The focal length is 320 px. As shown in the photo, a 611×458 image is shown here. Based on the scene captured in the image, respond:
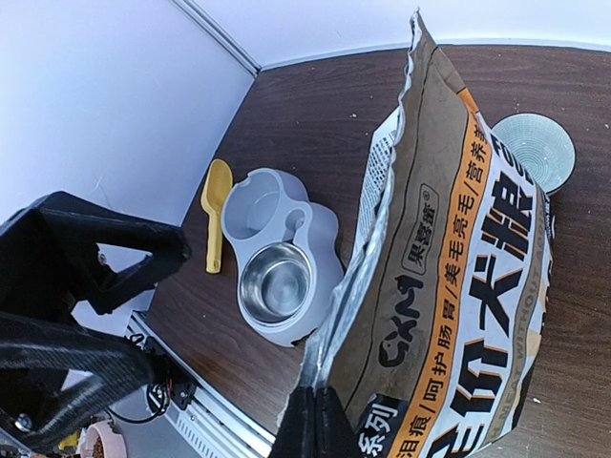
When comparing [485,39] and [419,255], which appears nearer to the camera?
[419,255]

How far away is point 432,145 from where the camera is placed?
0.14 m

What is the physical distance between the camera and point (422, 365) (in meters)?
0.12

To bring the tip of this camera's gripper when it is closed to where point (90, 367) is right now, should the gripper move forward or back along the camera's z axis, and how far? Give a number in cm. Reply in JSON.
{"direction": "back", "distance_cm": 2.4}

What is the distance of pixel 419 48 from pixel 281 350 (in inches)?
16.65

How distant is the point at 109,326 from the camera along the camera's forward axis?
65.6 centimetres

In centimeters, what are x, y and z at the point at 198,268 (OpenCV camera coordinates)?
(-22.4, 8.4, 62.0)

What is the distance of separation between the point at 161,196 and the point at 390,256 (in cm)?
71.1

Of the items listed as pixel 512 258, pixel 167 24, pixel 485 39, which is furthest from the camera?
pixel 167 24

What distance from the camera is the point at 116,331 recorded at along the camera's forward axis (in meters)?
0.67

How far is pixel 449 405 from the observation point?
0.12 metres

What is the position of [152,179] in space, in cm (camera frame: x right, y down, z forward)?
(-36.6, -10.8, 68.7)

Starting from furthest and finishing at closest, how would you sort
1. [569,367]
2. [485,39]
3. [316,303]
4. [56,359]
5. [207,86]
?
1. [207,86]
2. [485,39]
3. [316,303]
4. [569,367]
5. [56,359]

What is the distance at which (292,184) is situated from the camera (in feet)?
1.71

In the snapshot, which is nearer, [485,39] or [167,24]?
[485,39]

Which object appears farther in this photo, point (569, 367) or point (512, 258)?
point (569, 367)

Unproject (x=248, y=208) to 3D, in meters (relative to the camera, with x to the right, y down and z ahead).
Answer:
(-0.108, -0.032, 0.562)

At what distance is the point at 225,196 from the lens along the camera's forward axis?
622mm

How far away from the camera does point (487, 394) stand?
0.14m

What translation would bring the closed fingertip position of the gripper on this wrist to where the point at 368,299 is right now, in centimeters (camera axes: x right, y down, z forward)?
(1.9, -2.9, 2.1)

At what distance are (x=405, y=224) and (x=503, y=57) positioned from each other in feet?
1.63

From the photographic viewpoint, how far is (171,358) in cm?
56.7

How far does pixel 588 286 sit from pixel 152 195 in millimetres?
815

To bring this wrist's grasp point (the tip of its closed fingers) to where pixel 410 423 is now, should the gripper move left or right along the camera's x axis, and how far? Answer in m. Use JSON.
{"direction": "right", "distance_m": 0.040}

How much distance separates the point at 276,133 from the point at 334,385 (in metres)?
0.60

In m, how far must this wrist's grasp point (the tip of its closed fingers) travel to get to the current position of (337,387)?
0.01

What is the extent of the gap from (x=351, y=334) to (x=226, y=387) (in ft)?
1.51
